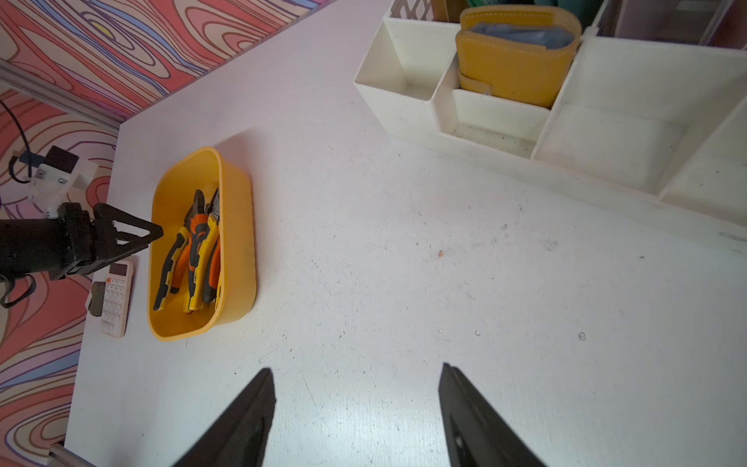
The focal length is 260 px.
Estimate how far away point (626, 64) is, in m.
0.17
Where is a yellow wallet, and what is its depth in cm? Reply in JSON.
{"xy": [513, 60], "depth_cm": 17.6}
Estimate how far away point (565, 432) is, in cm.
20.9
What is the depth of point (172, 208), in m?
0.45
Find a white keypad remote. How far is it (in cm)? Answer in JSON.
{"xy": [115, 299], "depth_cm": 51.4}
